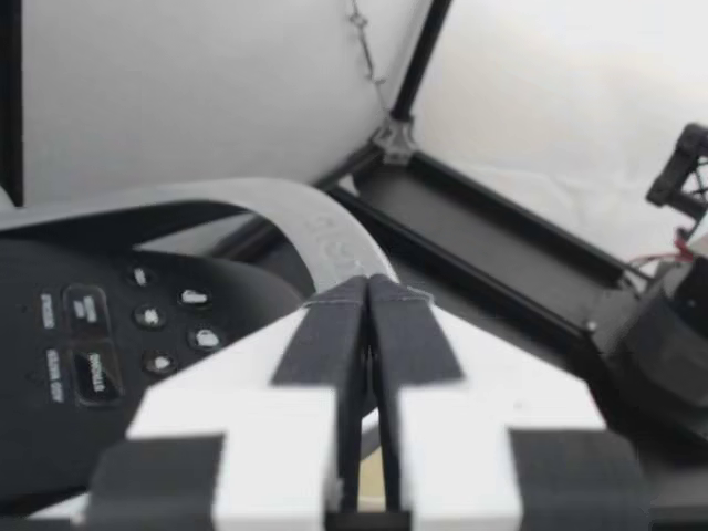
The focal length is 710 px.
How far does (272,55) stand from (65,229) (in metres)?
0.393

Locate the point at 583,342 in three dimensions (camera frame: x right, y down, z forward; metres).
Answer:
(0.205, 0.079, 0.698)

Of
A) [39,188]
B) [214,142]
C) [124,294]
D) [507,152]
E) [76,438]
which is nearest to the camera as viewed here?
[76,438]

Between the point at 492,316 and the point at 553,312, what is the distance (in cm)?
6.3

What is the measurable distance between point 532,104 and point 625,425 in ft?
1.438

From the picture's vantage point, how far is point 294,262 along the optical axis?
0.682 metres

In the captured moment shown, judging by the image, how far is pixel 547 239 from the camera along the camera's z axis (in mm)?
847

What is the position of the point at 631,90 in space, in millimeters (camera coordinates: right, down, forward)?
(317, -215, 879)

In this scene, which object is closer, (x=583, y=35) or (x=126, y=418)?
(x=126, y=418)

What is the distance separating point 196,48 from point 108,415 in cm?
35.9

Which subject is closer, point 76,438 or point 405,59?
point 76,438

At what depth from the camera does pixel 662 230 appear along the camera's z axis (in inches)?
37.94

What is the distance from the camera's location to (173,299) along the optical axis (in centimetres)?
19.2

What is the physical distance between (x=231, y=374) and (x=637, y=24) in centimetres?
87.0

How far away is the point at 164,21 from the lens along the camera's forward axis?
0.423m

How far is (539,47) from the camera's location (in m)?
0.861

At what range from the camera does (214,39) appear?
477 millimetres

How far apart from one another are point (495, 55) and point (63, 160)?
1.981 ft

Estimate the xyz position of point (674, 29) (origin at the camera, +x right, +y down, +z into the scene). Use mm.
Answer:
(348, -273, 825)

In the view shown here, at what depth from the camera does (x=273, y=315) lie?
0.205 m

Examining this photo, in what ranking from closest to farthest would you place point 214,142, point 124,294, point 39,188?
1. point 124,294
2. point 39,188
3. point 214,142

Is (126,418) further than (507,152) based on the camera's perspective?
No

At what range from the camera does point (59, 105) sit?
1.255 feet
